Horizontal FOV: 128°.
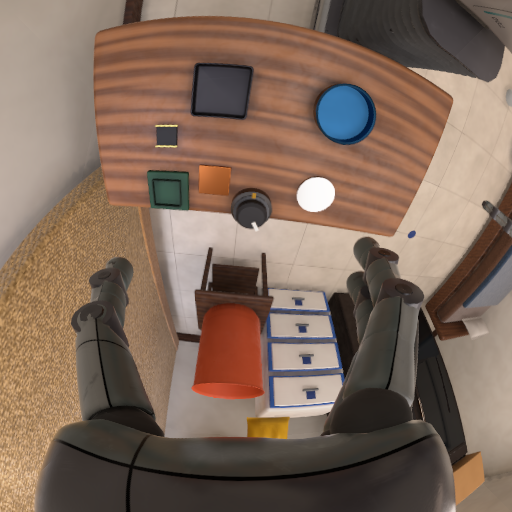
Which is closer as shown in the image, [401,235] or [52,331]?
[52,331]

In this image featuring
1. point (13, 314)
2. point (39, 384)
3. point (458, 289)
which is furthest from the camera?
point (458, 289)

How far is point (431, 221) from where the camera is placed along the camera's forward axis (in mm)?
1587

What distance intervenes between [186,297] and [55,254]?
5.867 ft

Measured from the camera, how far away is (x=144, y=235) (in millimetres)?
1243

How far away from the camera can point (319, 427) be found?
6.843 feet

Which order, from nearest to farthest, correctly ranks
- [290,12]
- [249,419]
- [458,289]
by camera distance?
[290,12] → [249,419] → [458,289]

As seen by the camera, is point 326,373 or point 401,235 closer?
point 326,373

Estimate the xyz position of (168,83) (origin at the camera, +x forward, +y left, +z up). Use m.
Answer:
(0.401, 0.204, 0.403)

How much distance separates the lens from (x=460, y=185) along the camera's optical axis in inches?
51.88

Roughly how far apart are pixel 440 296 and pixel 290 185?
9.076 ft

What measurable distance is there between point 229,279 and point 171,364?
1201 mm

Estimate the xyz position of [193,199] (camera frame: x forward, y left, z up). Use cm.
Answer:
(62.7, 17.9, 16.2)

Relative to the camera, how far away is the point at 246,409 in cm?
219.2

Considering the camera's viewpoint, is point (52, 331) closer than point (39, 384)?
No

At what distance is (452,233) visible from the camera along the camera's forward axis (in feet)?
5.473

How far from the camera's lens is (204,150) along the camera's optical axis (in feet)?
1.735

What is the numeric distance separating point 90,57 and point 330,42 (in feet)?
3.176

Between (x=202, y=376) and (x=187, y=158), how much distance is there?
1089 mm

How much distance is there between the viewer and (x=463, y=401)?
2051 mm

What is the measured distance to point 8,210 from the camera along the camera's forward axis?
0.397 meters

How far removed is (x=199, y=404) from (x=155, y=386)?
898 millimetres

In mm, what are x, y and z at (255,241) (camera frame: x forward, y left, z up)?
(1744, 4, 111)
